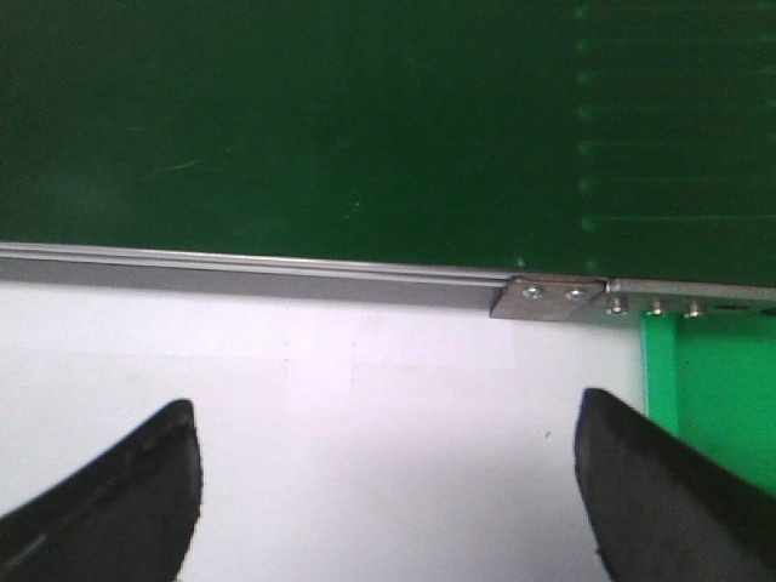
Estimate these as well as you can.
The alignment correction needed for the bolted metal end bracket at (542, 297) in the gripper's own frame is 0.060 m right and 0.021 m down.
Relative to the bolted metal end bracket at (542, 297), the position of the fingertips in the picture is lower.
